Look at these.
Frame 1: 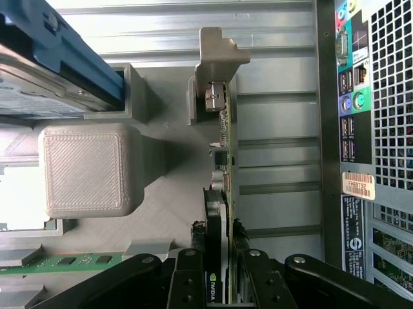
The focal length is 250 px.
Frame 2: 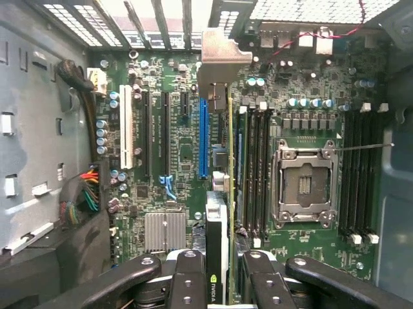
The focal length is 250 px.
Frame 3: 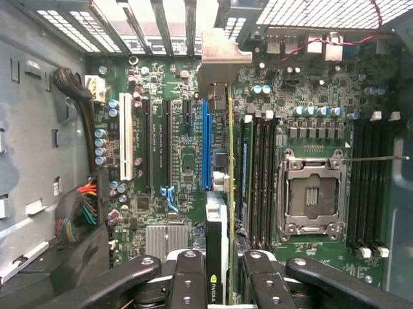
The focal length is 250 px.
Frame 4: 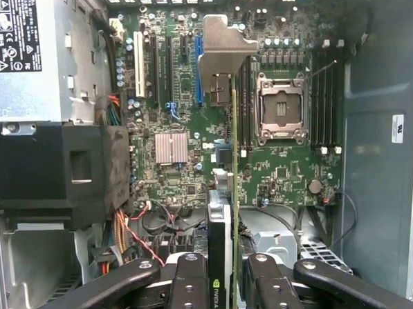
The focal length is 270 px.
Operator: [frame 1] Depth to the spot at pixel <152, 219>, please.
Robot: Approx. 21.8 centimeters.
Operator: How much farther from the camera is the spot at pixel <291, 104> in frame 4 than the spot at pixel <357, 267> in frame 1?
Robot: 17.4 centimeters.
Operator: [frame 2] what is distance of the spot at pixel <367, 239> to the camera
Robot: Approx. 28.2 centimeters.
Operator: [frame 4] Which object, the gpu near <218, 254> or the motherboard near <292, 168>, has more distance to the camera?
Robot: The motherboard.
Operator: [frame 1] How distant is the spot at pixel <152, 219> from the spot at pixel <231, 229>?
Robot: Approx. 10.2 centimeters.
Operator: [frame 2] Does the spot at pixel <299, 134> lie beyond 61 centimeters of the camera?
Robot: No.
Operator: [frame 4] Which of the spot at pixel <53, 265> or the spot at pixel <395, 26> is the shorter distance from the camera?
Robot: The spot at pixel <395, 26>.
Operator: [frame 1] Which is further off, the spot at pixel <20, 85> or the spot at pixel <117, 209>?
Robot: The spot at pixel <20, 85>.
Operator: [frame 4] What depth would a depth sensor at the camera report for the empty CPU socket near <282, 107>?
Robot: Approx. 38.5 centimeters.
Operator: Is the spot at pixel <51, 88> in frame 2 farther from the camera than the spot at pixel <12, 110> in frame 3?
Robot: Yes.
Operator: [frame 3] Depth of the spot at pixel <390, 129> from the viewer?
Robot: Approx. 27.3 centimeters.
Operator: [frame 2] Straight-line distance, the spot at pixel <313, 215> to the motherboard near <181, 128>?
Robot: Approx. 17.9 centimeters.
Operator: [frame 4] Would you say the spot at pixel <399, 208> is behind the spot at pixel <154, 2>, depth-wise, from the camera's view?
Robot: No.
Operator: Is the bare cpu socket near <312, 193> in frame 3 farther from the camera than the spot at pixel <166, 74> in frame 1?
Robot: Yes.
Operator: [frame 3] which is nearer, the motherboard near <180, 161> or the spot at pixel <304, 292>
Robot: The spot at pixel <304, 292>.
